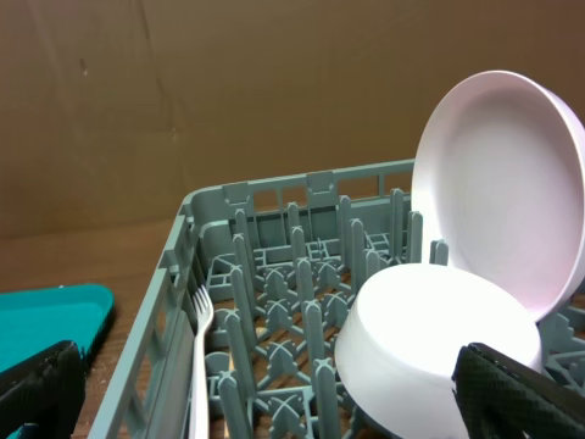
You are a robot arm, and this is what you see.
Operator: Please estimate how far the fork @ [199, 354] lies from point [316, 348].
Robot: ~9.8 cm
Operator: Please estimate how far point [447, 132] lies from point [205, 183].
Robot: ~37.8 cm
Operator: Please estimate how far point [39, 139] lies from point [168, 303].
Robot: ~43.4 cm
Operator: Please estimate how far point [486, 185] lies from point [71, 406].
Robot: ~30.8 cm
